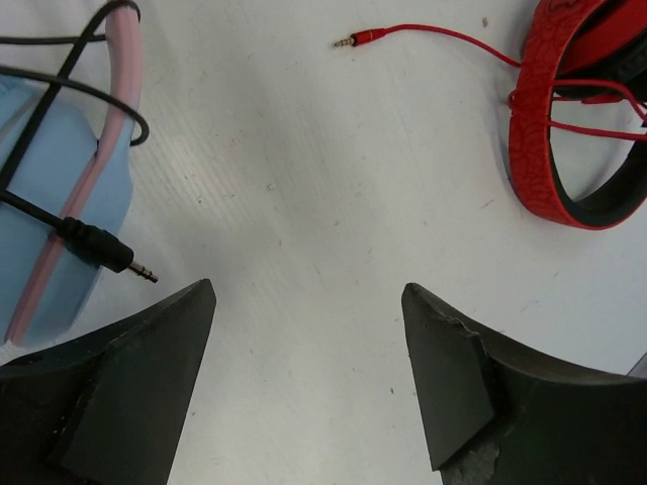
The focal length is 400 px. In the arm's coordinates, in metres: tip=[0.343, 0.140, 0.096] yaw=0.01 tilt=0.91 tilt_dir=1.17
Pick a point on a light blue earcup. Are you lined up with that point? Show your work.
Light blue earcup: at (45, 189)
Spot straight below the gripper: (247, 267)
Offset right in the image ≈ -0.082 m
Offset up in the image ≈ 0.036 m
Image right, in the arm's axes = (cos(yaw), sin(yaw)) = (cos(0.01), sin(0.01)) = (1.000, 0.010)
Image up, in the arm's axes = (-sin(yaw), cos(yaw)) = (-0.010, 1.000)
Move = offset right × image right + offset up × image up = -0.082 × (1.000, 0.010) + 0.036 × (-0.010, 1.000) = (-0.082, 0.035) m
Target = tip + move = (0.343, 0.140) + (-0.082, 0.035) = (0.261, 0.175) m
Length of the move = √((-0.082)² + 0.035²) = 0.089 m
Lined up (within 0.02 m)? 0.089 ≥ 0.02, so no
